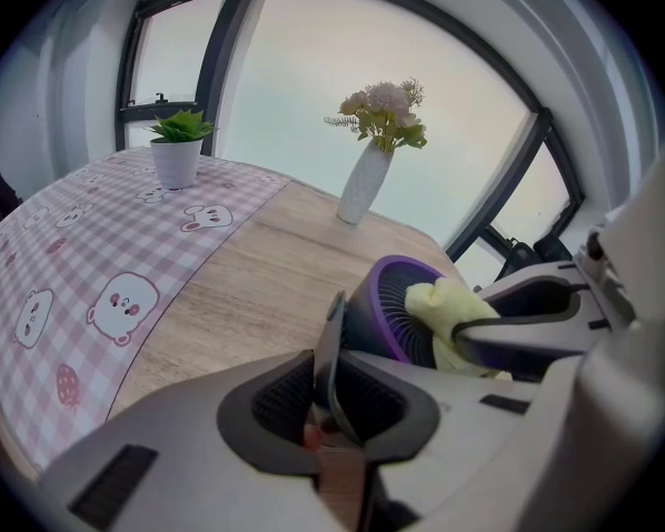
(1) Range to the fan at (371,315)?
Solution: About 4.3 in
(2) Range to the cloth at (448,308)?
Solution: About 3.7 in
(3) Range to the spot at pixel (179,338)?
Solution: About 4.3 in
(4) Range to the spot at pixel (206,329)?
Solution: About 5.0 in
